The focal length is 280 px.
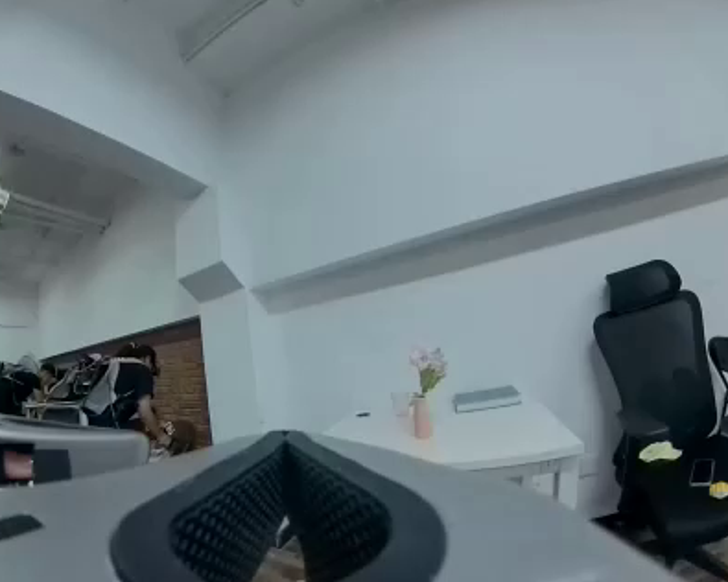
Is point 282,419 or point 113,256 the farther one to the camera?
point 113,256

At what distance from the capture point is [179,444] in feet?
4.51

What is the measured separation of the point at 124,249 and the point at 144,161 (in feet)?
5.28

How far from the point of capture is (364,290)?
142.2 centimetres

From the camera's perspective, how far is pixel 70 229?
7.495ft

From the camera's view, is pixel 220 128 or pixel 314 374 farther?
pixel 220 128

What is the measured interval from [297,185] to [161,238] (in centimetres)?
139.2

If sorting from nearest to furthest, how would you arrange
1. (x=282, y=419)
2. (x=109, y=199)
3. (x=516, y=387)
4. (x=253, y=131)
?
1. (x=516, y=387)
2. (x=282, y=419)
3. (x=253, y=131)
4. (x=109, y=199)

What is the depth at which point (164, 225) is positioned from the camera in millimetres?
1892

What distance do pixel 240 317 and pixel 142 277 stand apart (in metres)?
1.34

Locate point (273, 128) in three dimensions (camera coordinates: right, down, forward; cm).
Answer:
(-52.5, -105.4, 156.5)

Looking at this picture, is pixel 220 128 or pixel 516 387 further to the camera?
pixel 220 128

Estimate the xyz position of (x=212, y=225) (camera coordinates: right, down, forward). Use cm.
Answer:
(-82.8, -38.0, 137.5)

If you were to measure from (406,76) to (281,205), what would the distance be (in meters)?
0.99

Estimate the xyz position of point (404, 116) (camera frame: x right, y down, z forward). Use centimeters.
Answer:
(23.8, -86.1, 130.4)

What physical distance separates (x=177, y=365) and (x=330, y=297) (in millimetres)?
1413

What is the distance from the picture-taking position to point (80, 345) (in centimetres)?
225.4

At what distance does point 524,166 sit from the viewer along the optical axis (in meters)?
1.11

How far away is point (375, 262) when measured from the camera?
142.6 centimetres

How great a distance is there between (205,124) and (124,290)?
1.74 meters

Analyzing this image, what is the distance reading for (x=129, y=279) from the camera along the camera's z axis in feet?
6.49

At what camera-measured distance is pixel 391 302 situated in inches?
54.06

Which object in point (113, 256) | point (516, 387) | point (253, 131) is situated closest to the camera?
point (516, 387)
